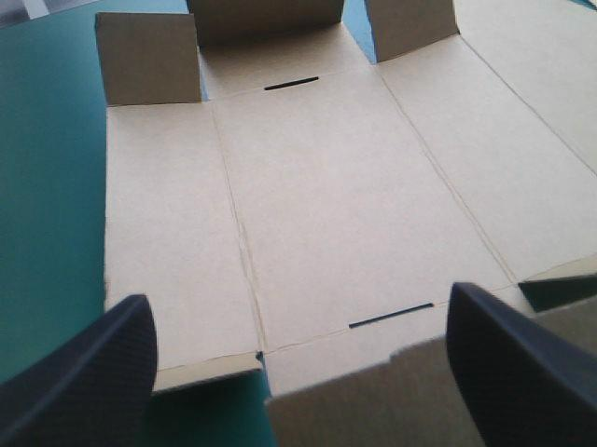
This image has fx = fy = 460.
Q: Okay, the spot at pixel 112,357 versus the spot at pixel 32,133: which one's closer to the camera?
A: the spot at pixel 112,357
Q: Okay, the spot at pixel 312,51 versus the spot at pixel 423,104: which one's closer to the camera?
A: the spot at pixel 423,104
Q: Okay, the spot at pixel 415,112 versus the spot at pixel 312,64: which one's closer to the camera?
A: the spot at pixel 415,112
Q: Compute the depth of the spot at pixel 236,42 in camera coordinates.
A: 0.556 meters
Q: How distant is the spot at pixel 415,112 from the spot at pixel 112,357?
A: 0.397 meters
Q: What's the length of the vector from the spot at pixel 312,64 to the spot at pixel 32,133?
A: 0.301 meters
